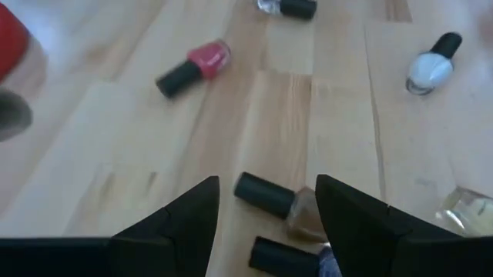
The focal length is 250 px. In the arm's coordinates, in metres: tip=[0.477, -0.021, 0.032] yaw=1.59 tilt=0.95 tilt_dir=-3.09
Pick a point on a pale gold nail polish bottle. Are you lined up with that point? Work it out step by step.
Pale gold nail polish bottle: pixel (279, 201)
Going straight down, the gripper lands at: (269, 210)
Gap right in the picture ≈ 0.005 m
Gap up in the picture ≈ 0.004 m
Picture right, in the arm's axes = (cos(yaw), sin(yaw)) = (cos(1.59), sin(1.59)) = (-0.019, 1.000)
Picture up, in the arm's axes = (-sin(yaw), cos(yaw)) = (-1.000, -0.019)
Move = gap right · picture right + gap up · picture up = 0.005 · (-0.019, 1.000) + 0.004 · (-1.000, -0.019) = (-0.004, 0.005) m
Goal = tip + move = (0.477, -0.021) + (-0.004, 0.005) = (0.473, -0.016) m
Length of the move = √((-0.004)² + 0.005²) = 0.006 m
Lined up (within 0.02 m)? 0.006 < 0.02, so yes
